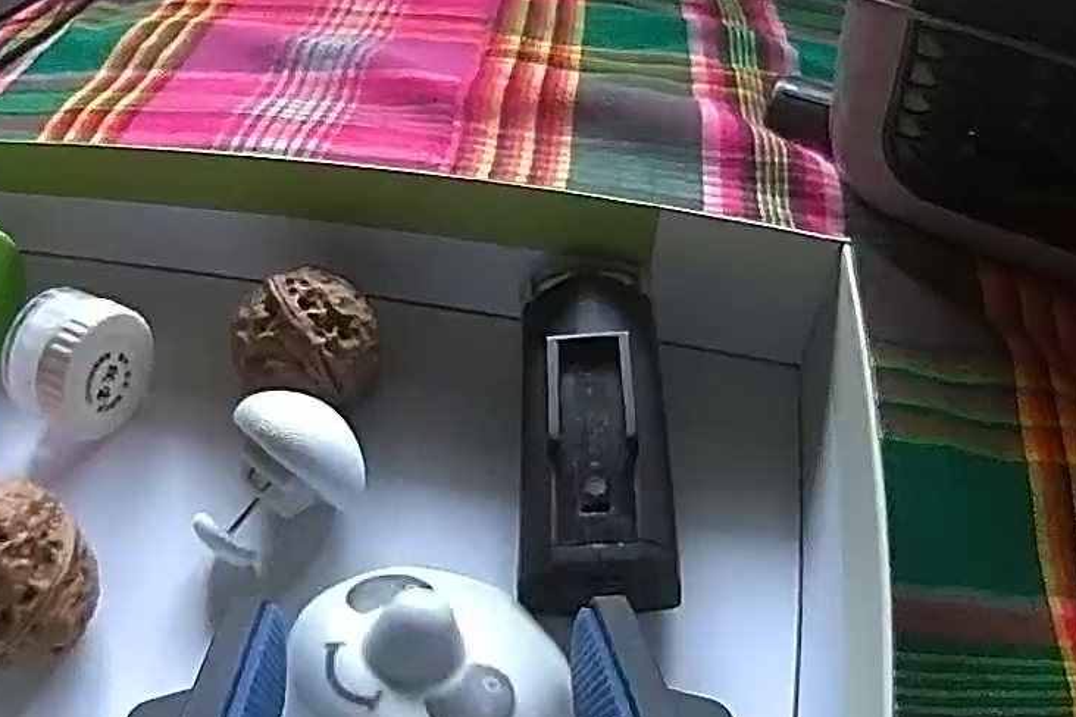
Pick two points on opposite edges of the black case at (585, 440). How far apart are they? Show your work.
Real size: about 2.4 cm
Edge pixels: (520, 444), (667, 436)
Size in the image = sqrt((667 - 520)^2 + (444 - 436)^2) = 147 px
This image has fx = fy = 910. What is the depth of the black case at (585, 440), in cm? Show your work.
Depth = focal length * real size / size in the image = 910 * 2.4 / 147 = 14.9 cm
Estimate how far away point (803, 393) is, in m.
0.172
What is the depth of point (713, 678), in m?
0.138
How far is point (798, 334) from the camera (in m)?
0.173
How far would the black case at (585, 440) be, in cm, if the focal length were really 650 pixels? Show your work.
Depth = focal length * real size / size in the image = 650 * 2.4 / 147 = 10.6 cm
